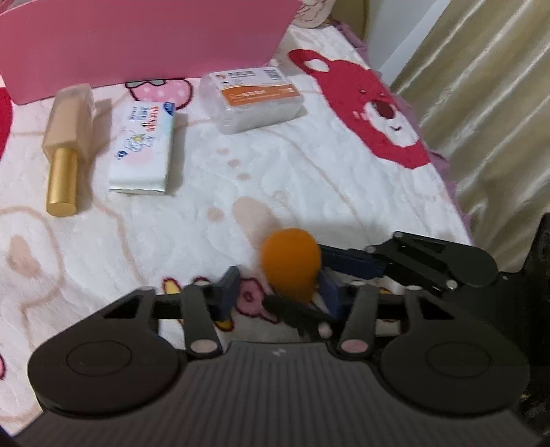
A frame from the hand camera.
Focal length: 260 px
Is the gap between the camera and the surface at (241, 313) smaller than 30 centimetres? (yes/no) yes
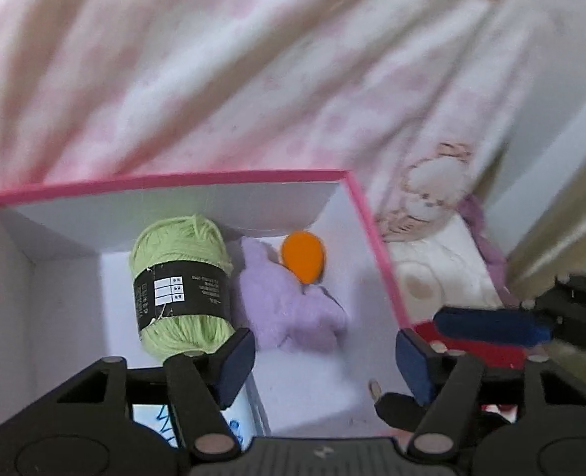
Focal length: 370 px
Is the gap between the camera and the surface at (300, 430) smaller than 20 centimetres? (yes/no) no
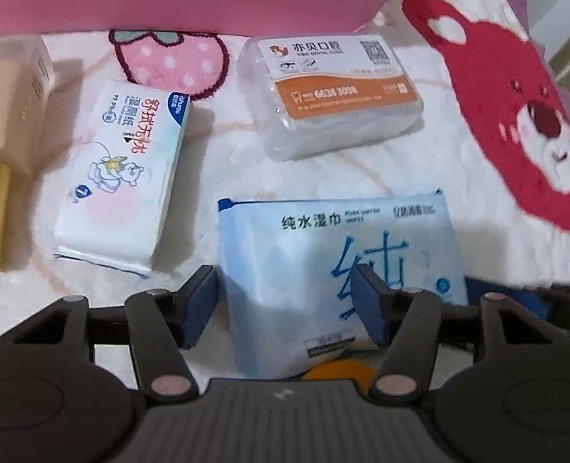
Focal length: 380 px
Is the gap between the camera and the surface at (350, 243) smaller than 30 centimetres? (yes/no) yes
